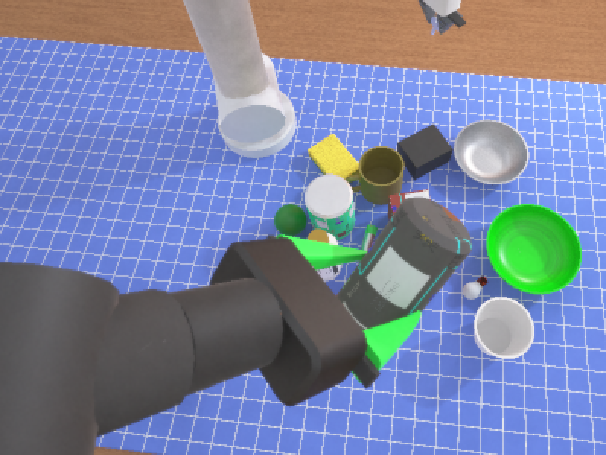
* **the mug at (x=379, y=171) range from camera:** 34.4 inches
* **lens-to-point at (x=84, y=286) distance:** 8.5 inches
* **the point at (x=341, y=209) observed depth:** 29.2 inches
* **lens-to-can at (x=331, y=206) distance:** 29.4 inches
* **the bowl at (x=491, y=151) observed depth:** 33.8 inches
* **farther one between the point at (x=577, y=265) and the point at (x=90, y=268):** the point at (x=90, y=268)
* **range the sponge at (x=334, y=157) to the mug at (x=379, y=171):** 3.4 inches
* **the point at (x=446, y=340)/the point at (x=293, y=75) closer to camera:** the point at (x=446, y=340)
